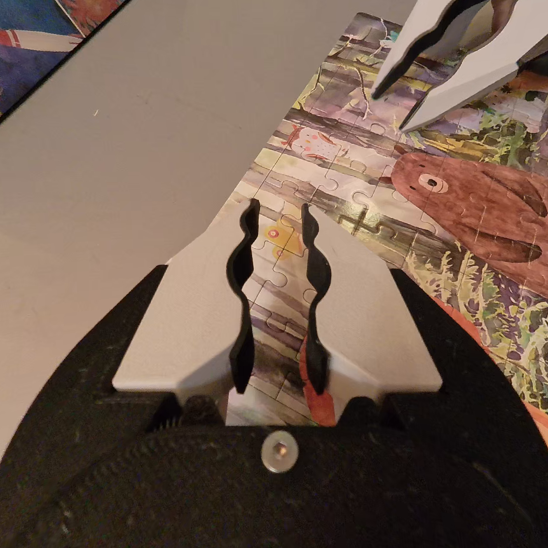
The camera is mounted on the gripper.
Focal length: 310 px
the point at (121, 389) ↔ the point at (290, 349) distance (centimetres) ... 10.1
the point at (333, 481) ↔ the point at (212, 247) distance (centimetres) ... 7.3
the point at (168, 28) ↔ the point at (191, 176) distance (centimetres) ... 14.2
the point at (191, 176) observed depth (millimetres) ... 189
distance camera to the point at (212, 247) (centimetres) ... 10.4
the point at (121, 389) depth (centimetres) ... 6.7
